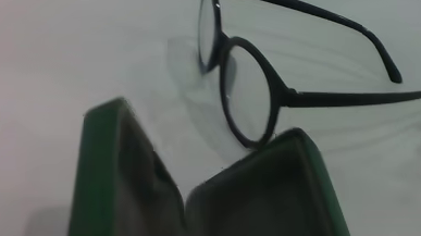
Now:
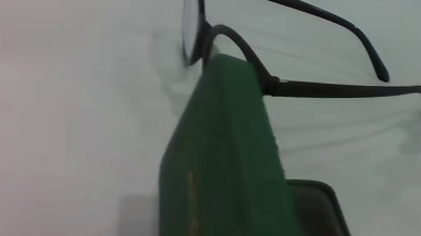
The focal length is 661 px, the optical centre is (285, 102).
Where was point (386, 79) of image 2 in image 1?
[399, 81]
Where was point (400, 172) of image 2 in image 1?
[417, 175]
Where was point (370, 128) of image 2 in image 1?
[385, 131]
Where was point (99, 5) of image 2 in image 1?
[114, 14]
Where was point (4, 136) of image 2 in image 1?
[28, 152]
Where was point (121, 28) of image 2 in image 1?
[136, 37]
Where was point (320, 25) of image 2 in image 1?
[332, 26]
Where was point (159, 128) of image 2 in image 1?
[178, 139]
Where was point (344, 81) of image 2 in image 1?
[358, 83]
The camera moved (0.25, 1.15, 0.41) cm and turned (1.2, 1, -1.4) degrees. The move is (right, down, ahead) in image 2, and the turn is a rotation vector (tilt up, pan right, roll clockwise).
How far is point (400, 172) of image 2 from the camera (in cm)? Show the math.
In image 1: (417, 175)
Lens distortion: small
Corrected for the turn = (417, 175) rotated by (-1.2, -1, 1.4) degrees = (403, 192)
Disparity in y = 192 - 172 = 20 px
Pixels from centre = 192 - 102 = 90 px
Depth = (focal length * move down - pixels from centre * move ahead) / disparity = (661 * 1.15 - 90 * 0.41) / 20 = (760.15 - 36.9) / 20 = 723.25 / 20 = 36.2 cm
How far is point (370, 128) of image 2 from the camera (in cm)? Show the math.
In image 1: (385, 131)
Lens distortion: small
Corrected for the turn = (385, 131) rotated by (-1.2, -1, 1.4) degrees = (372, 147)
Disparity in y = 147 - 128 = 19 px
Pixels from centre = 147 - 102 = 45 px
Depth = (focal length * move down - pixels from centre * move ahead) / disparity = (661 * 1.15 - 45 * 0.41) / 19 = (760.15 - 18.45) / 19 = 741.7 / 19 = 39.0 cm
